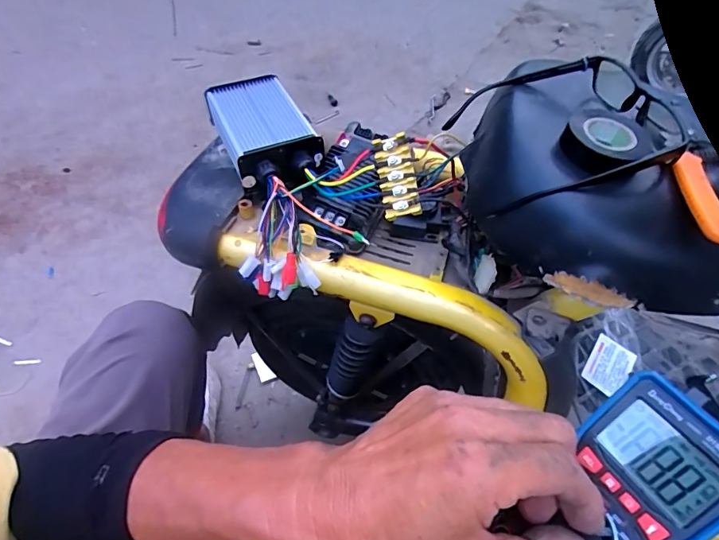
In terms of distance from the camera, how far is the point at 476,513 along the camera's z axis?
0.188 m

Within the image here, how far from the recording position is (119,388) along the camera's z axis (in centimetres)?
46.9

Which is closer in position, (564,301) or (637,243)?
(637,243)

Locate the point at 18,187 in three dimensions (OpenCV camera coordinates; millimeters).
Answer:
(-972, -237, 1286)

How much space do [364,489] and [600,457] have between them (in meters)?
0.126

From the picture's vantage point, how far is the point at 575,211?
0.322 meters

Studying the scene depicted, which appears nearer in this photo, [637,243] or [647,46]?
[637,243]

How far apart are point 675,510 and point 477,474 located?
108 millimetres

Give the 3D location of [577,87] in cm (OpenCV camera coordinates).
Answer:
(19.7, -16.5, 39.5)

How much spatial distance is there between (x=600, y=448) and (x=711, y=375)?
496mm

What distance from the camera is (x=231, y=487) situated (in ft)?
0.789

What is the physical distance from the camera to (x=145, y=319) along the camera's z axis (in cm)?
50.1

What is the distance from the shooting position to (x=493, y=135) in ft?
1.241

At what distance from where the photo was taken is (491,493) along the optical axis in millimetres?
188

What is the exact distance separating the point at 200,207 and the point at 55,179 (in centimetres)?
111.4

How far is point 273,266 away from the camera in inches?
17.27

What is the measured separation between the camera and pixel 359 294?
0.457 metres

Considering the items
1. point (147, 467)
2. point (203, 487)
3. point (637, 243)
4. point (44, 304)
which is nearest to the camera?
point (203, 487)

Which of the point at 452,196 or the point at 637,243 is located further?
the point at 452,196

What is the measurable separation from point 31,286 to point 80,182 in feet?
1.229

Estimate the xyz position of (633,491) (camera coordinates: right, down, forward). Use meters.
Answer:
(0.135, 0.109, 0.220)

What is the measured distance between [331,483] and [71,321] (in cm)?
103.4

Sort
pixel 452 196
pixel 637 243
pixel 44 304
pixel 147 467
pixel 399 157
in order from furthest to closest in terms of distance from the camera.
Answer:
pixel 44 304 → pixel 452 196 → pixel 399 157 → pixel 637 243 → pixel 147 467
